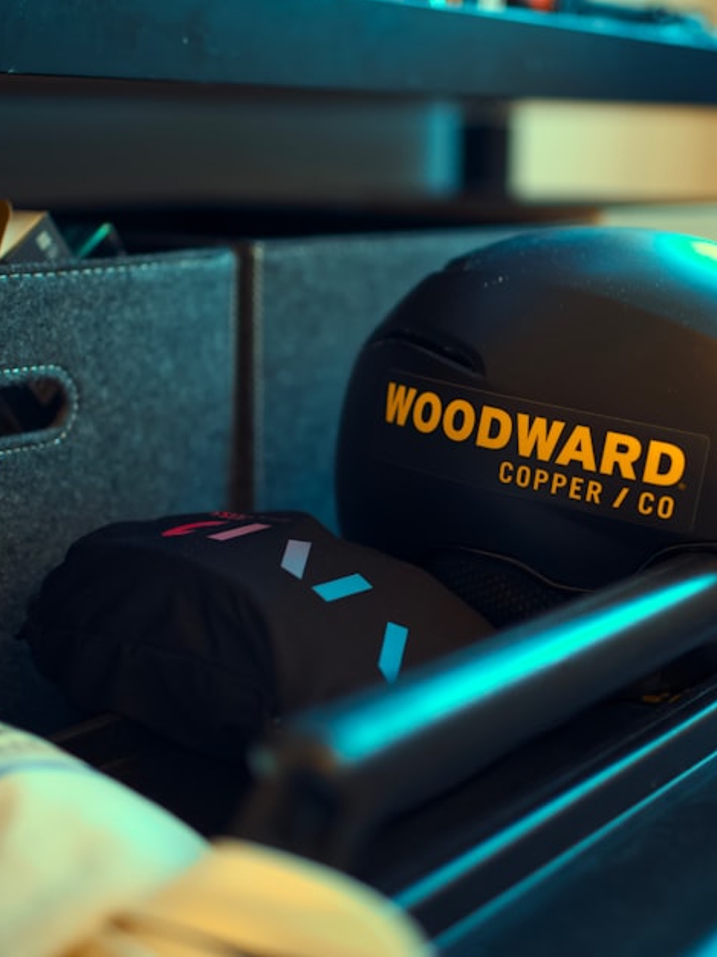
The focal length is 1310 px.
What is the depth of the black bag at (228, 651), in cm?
54.5
